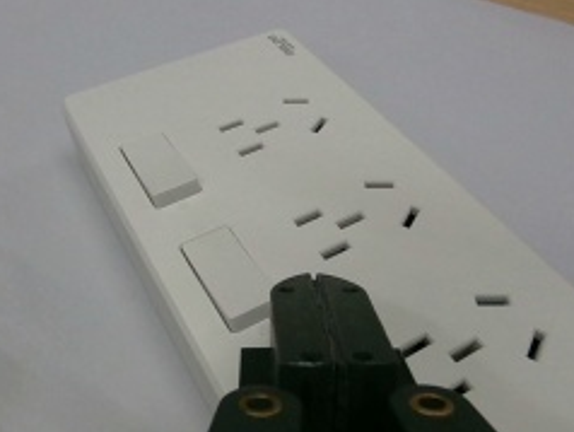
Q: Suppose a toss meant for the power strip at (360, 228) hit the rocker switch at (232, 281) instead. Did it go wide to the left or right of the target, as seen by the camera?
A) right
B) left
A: B
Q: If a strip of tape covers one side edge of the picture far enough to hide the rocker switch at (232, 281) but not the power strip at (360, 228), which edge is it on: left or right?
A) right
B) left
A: B
